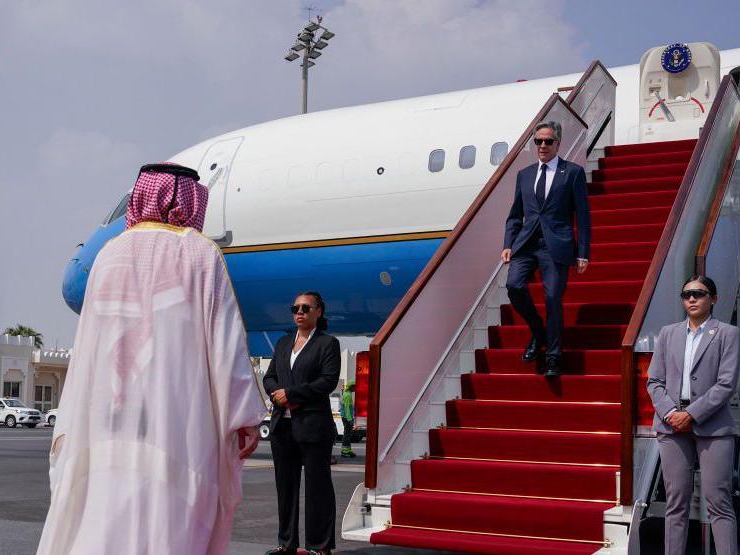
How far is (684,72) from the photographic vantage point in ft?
35.5

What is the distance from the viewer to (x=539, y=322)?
6.58 meters

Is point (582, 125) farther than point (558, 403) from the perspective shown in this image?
Yes

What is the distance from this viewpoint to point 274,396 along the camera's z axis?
5.98 meters

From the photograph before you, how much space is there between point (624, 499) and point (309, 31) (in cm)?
2447

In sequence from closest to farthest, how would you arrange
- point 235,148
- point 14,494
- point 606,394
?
point 606,394 < point 14,494 < point 235,148

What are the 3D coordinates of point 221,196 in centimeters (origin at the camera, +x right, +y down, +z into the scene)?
(-216, -118, 1378)

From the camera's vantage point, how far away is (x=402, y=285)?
12.0 metres

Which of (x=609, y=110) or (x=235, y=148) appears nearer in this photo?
(x=609, y=110)

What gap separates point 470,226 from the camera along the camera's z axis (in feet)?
24.1

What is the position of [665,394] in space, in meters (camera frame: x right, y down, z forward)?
(1.58, 0.62, 5.00)

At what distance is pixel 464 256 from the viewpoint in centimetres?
722

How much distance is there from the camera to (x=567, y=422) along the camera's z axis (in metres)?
6.07

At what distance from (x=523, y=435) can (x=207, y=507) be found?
3.33 meters

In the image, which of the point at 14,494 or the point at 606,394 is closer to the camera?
the point at 606,394

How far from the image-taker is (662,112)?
35.7ft

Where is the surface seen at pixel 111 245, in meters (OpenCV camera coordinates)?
(-0.87, -0.11, 3.20)

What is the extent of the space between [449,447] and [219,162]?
9.00 meters

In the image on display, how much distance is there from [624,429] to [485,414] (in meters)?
1.48

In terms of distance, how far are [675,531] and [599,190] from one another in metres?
4.73

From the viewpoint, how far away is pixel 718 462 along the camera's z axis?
4885 mm

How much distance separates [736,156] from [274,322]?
8.00 metres

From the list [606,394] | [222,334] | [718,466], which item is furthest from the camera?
[606,394]
